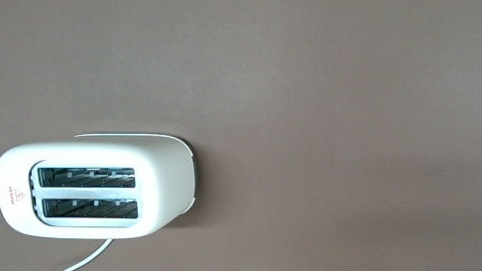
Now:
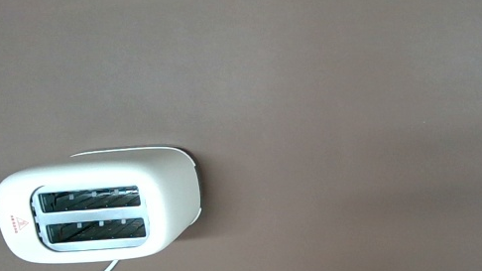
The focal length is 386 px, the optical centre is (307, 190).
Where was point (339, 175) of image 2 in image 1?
[332, 176]
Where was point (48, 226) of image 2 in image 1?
[44, 200]
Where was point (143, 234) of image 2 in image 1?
[135, 216]
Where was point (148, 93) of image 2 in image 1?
[153, 82]
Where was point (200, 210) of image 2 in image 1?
[194, 200]
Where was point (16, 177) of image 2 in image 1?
[18, 150]
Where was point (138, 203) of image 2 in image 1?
[133, 186]
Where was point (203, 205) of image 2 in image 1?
[197, 195]
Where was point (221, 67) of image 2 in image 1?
[226, 62]
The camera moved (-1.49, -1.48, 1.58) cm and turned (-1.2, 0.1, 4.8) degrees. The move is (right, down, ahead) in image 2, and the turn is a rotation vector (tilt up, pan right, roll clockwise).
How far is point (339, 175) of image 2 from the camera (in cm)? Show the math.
In image 1: (332, 176)
Lens distortion: small
Without the rotation = (332, 176) rotated by (1.2, -0.1, -4.8) degrees = (330, 166)
Shift in x = 330 - 339 = -9 px, too small to triangulate
Estimated depth ~ 63.6 cm
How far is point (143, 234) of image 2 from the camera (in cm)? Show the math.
In image 1: (135, 216)
Lens distortion: small
Without the rotation = (135, 216) rotated by (1.2, -0.1, -4.8) degrees = (137, 222)
Shift in y = 222 - 234 = -12 px
Pixels from centre = 222 - 190 = 32 px
Depth = (focal length * move down - pixels from centre * move ahead) / shift = (386 * (-1.48) - 32 * 1.58) / (-12) = (-571.28 - 50.56) / (-12) = -621.84 / (-12) = 51.8 cm
